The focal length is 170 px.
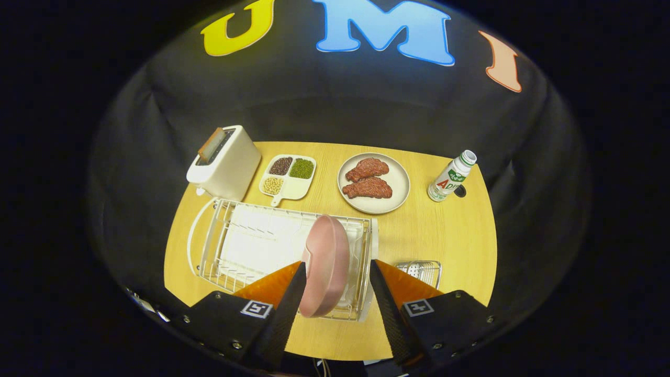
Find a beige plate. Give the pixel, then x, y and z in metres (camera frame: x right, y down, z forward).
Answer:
(400,180), at (0.170, -0.046, 0.455)

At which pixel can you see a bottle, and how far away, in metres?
[451,177], 0.326 metres

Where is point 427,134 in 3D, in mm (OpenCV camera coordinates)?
(275, -220, 456)

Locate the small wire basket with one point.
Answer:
(426, 269)

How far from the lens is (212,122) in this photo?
45.6 centimetres

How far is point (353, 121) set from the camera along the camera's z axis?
0.46 m

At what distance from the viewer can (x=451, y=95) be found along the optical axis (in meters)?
0.31

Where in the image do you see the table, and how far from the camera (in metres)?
[445, 235], 0.374 metres

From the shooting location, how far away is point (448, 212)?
408 mm

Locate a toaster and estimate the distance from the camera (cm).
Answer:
(225,163), 34.2 cm

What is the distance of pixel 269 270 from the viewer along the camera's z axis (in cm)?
33.6

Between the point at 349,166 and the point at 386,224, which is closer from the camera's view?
the point at 386,224

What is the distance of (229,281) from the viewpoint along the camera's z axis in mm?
316

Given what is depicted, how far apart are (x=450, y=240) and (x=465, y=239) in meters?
0.06

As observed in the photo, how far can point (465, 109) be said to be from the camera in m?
0.33

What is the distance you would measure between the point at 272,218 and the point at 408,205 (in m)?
0.35

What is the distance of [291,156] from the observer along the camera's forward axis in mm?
506

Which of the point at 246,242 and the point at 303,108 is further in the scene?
the point at 303,108

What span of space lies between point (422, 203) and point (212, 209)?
24.30 inches

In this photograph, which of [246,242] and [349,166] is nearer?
[246,242]

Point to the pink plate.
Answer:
(326, 267)

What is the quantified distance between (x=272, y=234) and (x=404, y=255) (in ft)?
1.04

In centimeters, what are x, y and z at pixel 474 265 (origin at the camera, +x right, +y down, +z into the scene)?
(36.5, 21.7, 31.7)
